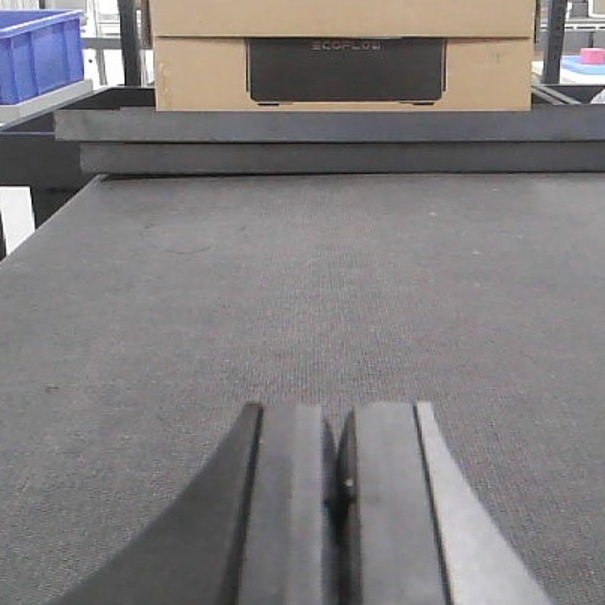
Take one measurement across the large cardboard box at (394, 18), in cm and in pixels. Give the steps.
True size ≈ 45.9 cm
Edges: (152, 18), (536, 18)
Apparent size = 536 − 152 = 384 px
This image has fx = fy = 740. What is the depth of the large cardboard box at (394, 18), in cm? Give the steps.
Depth = focal length × true size / apparent size = 740 × 45.9 / 384 = 88.5 cm
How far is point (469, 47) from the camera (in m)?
0.90
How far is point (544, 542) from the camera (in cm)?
32.3
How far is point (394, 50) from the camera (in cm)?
89.3
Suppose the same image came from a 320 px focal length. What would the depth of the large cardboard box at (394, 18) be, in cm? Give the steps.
Depth = focal length × true size / apparent size = 320 × 45.9 / 384 = 38.2 cm
